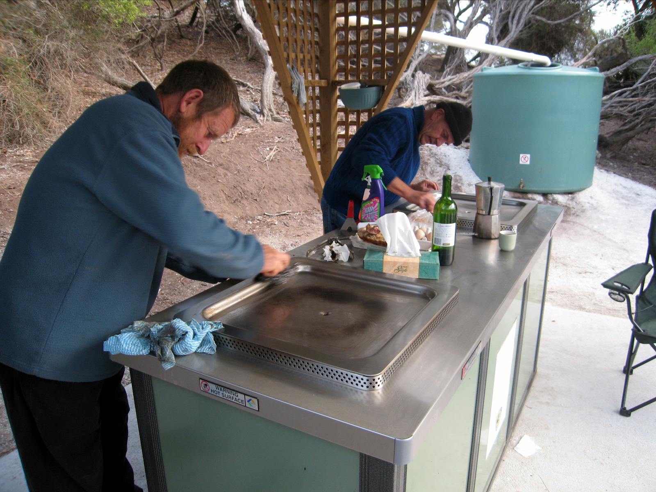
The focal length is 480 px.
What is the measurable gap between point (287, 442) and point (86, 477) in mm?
763

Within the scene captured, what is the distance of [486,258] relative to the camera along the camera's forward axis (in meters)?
1.97

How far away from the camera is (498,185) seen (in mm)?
2096

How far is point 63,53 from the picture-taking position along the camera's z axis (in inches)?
264

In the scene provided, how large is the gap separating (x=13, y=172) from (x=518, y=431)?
563 cm

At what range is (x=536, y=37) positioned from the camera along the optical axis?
10.9 metres

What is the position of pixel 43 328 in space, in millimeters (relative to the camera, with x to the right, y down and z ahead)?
(-749, 218, 1273)

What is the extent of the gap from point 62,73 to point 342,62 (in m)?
4.51

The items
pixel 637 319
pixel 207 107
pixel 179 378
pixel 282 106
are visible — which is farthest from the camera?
pixel 282 106

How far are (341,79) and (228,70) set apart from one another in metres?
6.32

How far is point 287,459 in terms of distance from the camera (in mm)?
1165

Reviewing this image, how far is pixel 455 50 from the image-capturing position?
1061cm

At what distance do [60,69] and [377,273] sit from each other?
6769 mm

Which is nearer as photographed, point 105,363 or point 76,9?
point 105,363

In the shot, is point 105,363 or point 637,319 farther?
point 637,319

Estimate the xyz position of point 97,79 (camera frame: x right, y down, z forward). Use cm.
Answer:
(-353, -255, 741)

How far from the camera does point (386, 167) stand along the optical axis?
247 centimetres

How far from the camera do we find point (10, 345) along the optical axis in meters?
1.31

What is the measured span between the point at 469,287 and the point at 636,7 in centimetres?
1173

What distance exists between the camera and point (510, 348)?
2.07 metres

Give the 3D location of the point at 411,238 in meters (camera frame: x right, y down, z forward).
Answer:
(0.31, -0.03, 1.79)

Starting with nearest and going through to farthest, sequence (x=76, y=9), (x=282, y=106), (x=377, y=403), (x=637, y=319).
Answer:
(x=377, y=403)
(x=637, y=319)
(x=76, y=9)
(x=282, y=106)

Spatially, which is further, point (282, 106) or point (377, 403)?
point (282, 106)
